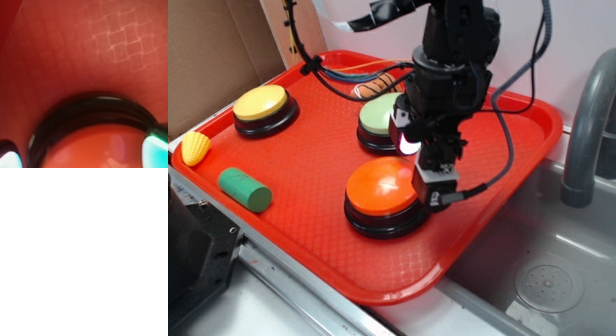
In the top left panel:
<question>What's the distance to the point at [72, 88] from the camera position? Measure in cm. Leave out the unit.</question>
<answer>9.5</answer>
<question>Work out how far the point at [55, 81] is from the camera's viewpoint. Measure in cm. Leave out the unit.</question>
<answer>9.3</answer>
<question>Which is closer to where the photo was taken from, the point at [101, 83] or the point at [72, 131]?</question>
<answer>point at [72, 131]</answer>
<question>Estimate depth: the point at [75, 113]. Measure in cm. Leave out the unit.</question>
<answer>8.0</answer>
